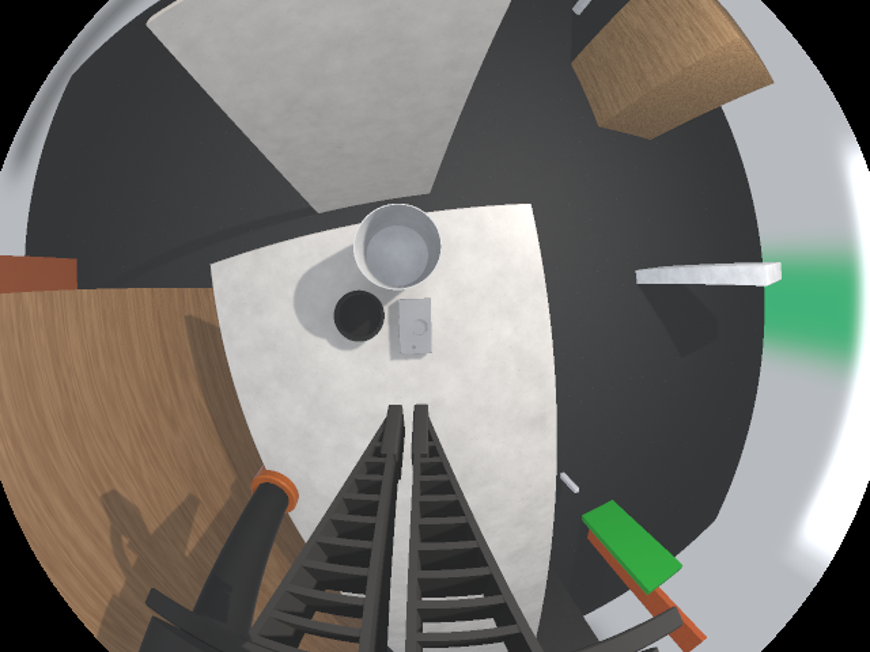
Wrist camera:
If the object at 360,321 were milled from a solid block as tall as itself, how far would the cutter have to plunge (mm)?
16 mm
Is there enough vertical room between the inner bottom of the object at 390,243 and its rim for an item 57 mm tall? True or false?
True
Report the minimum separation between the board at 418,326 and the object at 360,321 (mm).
19 mm
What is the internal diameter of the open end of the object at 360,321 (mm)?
61 mm
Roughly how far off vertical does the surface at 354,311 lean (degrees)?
90°
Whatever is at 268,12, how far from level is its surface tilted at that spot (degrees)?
90°
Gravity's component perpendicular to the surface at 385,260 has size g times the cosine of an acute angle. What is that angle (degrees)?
0°
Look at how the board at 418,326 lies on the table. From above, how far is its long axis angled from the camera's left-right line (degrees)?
89°
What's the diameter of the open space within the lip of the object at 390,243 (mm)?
98 mm
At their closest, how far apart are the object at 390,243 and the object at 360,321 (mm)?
17 mm
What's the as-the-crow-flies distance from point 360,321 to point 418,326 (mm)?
81 mm
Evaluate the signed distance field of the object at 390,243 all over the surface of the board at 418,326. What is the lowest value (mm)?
16 mm
